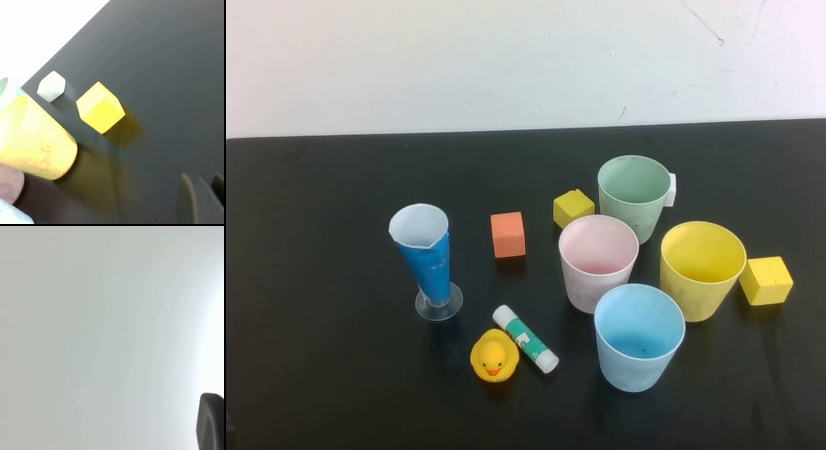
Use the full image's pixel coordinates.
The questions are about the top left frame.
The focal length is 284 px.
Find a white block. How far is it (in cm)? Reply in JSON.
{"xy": [52, 85], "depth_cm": 45.6}
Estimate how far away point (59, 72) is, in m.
0.525
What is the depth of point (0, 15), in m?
0.542
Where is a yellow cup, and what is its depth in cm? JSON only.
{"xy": [31, 139], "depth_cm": 28.8}
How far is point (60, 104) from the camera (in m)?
0.443
